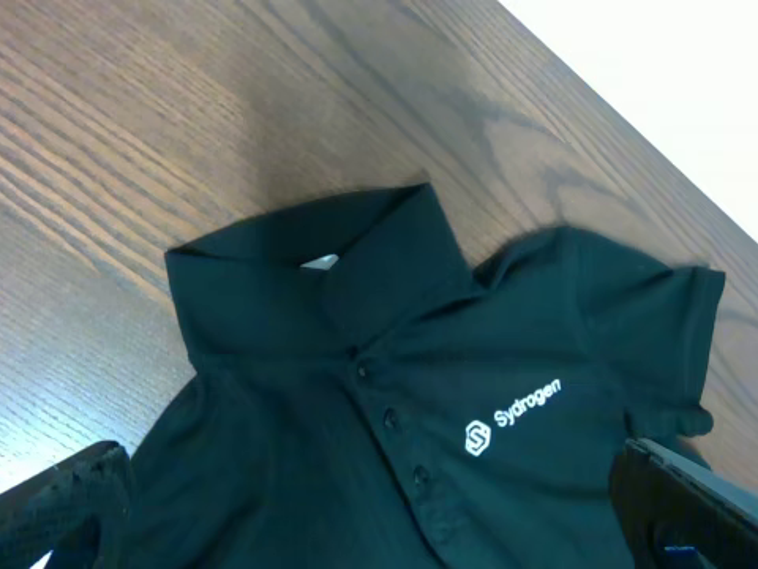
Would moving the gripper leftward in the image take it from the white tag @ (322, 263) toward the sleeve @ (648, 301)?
No.
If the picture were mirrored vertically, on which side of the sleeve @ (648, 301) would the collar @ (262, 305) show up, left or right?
Left.
